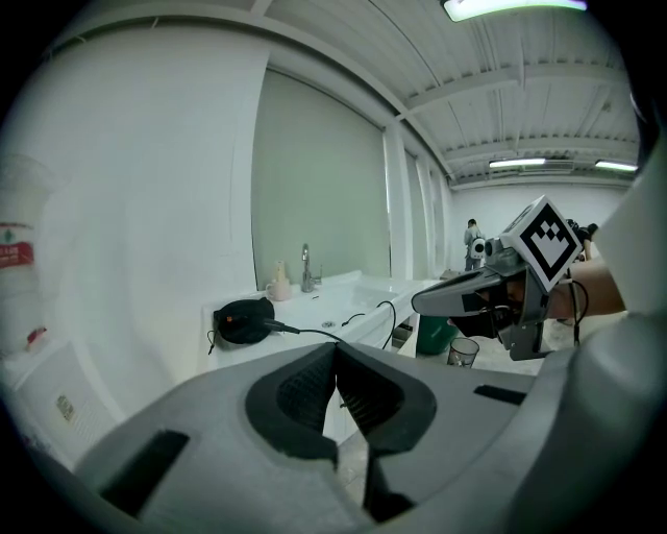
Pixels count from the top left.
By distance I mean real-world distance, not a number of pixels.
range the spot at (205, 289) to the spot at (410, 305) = 0.932 m.
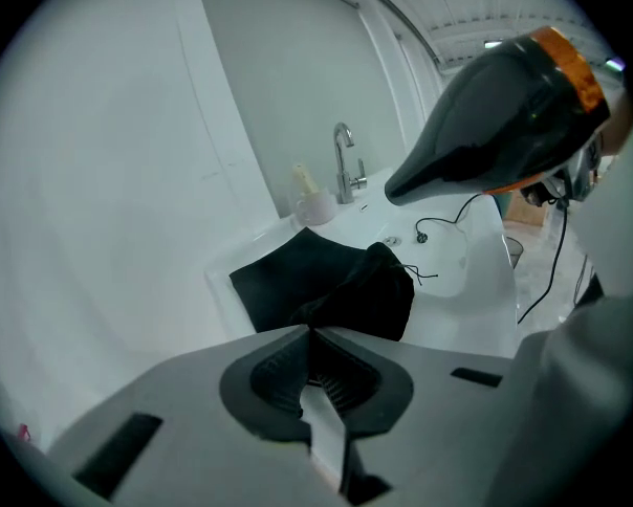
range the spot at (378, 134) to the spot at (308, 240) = 1.090 m.
